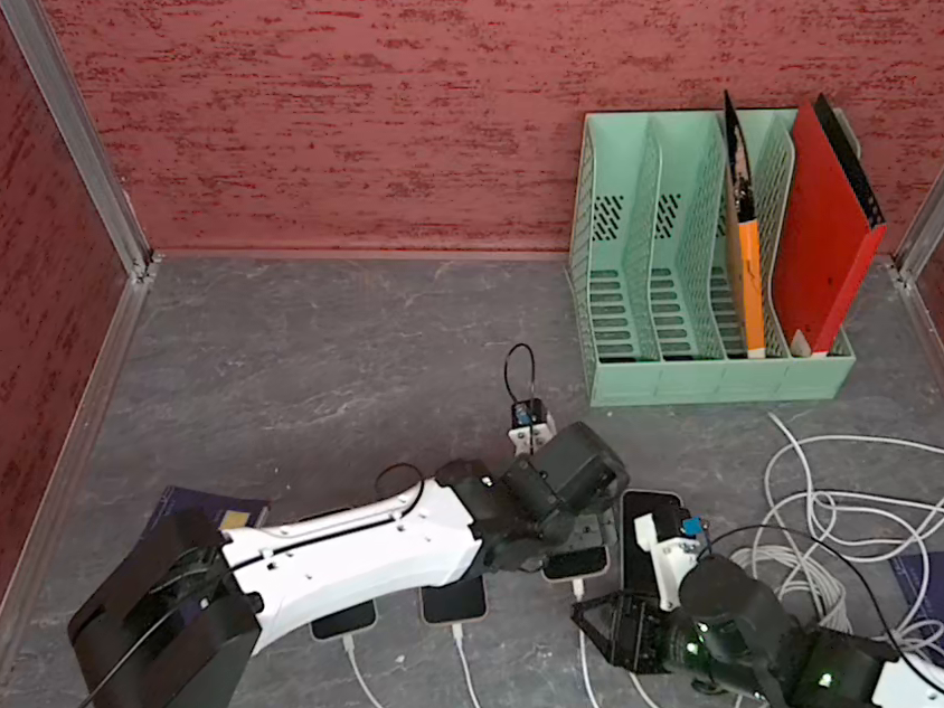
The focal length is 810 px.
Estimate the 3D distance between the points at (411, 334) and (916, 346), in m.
0.716
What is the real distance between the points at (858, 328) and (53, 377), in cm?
110.1
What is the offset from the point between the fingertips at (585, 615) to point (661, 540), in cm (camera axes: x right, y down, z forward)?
6.5, -8.8, -5.2
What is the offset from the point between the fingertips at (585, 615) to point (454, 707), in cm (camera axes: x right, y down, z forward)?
-13.1, 10.2, 2.2
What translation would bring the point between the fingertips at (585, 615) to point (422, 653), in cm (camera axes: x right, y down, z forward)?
-16.7, 6.0, 5.6
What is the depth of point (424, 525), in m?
0.557
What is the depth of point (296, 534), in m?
0.506
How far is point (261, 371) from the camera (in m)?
1.096
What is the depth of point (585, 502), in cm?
66.4
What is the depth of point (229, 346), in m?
1.122
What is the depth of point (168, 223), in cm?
122.6
